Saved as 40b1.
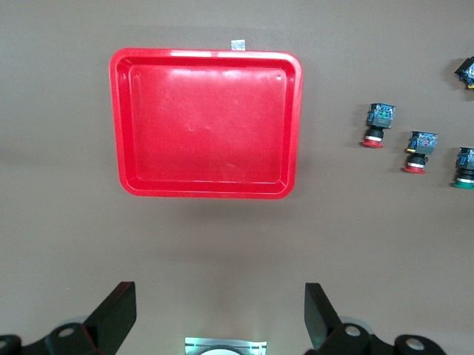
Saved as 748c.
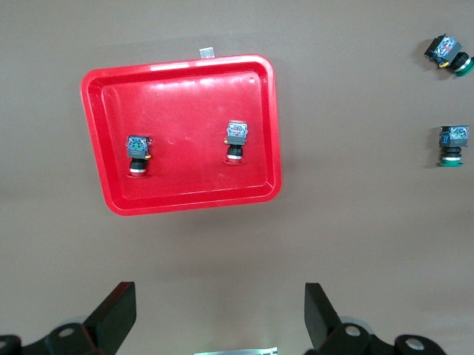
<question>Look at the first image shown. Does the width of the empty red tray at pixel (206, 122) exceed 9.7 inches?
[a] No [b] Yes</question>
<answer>[b] Yes</answer>
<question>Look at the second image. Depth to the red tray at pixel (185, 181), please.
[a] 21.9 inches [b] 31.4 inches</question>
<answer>[a] 21.9 inches</answer>
